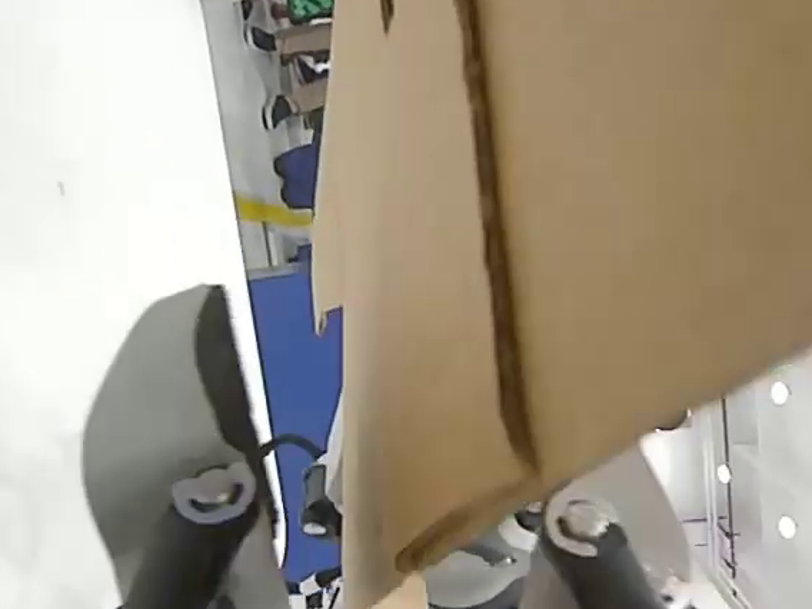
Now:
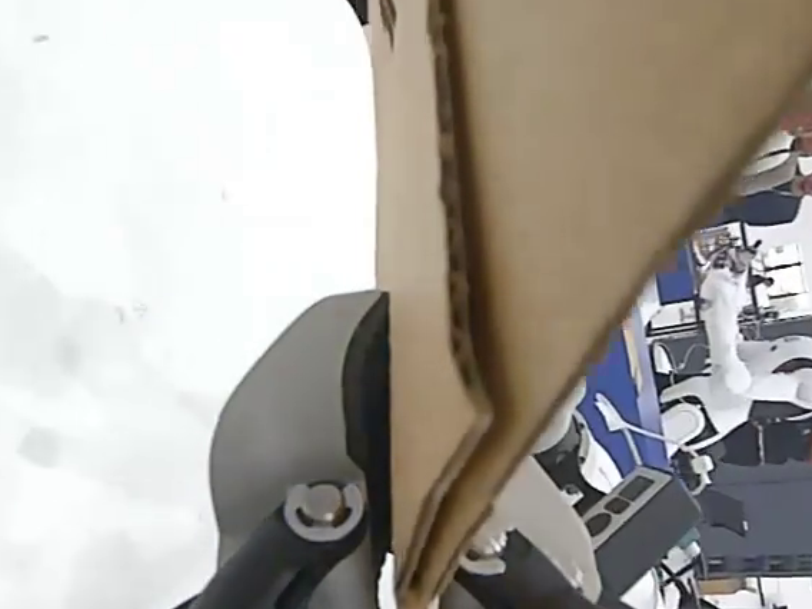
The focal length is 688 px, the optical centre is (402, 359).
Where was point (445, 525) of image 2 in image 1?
on the gripper
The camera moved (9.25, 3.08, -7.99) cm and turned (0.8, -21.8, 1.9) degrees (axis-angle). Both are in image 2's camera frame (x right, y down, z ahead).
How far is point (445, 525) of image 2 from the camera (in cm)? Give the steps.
In image 1: it moves with the camera, so can't triangulate
Estimated depth ≈ 8.3 cm
